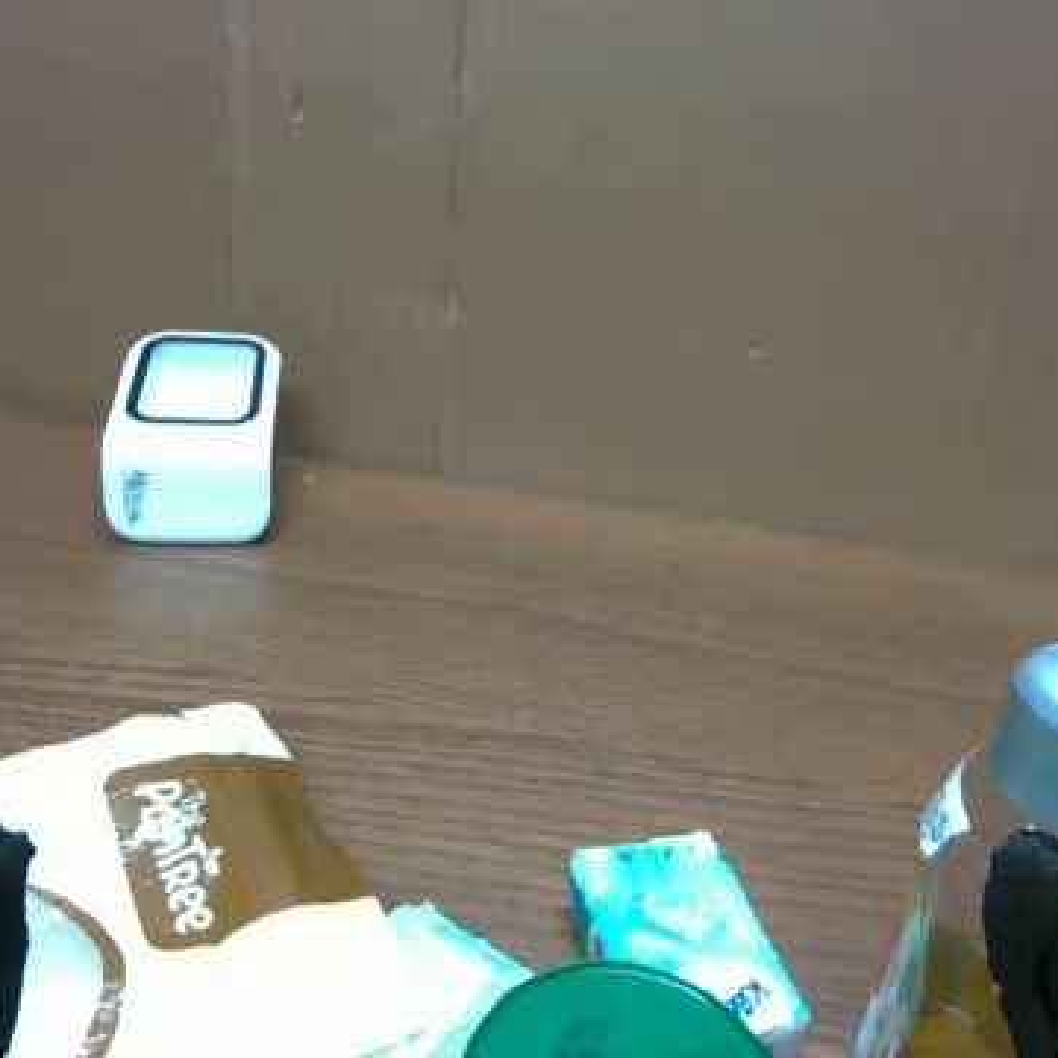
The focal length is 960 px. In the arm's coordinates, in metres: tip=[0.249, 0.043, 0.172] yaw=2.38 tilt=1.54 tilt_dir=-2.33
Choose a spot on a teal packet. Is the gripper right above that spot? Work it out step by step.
Teal packet: at (659, 894)
Going straight down, the gripper lands: below the image
Gap right in the image ≈ 0.054 m
Gap up in the image ≈ 0.145 m
Image right, in the arm's axes = (cos(yaw), sin(yaw)) = (cos(2.38), sin(2.38)) = (-0.724, 0.690)
Image up, in the arm's axes = (-sin(yaw), cos(yaw)) = (-0.690, -0.724)
Move = gap right * image right + gap up * image up = 0.054 * (-0.724, 0.690) + 0.145 * (-0.690, -0.724) = (-0.139, -0.068) m
Goal = tip + move = (0.249, 0.043) + (-0.139, -0.068) = (0.110, -0.025) m
Distance to move = sqrt((-0.139)^2 + (-0.068)^2) = 0.155 m
Lined up (within 0.02 m)? 0.155 >= 0.02, so no
